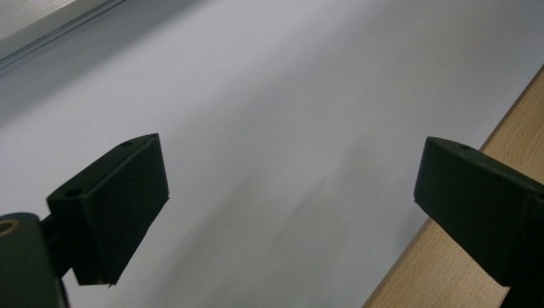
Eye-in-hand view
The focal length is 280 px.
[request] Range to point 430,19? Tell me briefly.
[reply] 18.6 cm, roughly.
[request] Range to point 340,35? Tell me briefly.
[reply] 18.0 cm, roughly.
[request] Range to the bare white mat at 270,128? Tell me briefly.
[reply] 14.8 cm, roughly.
